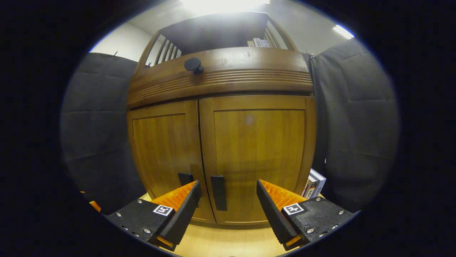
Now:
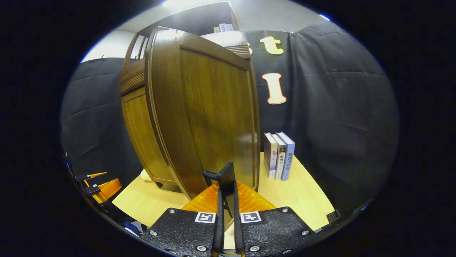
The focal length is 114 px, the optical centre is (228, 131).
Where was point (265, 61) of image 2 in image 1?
hidden
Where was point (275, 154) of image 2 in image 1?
moved
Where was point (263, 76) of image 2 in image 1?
hidden
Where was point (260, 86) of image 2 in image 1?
hidden
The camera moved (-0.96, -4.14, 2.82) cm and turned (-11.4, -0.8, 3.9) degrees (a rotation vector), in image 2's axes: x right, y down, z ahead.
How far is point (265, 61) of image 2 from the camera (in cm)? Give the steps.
In image 1: hidden, so can't triangulate
Estimated depth ≈ 25.3 cm
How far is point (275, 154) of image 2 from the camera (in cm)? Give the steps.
In image 1: it moved, so can't triangulate
Estimated depth ≈ 15.6 cm
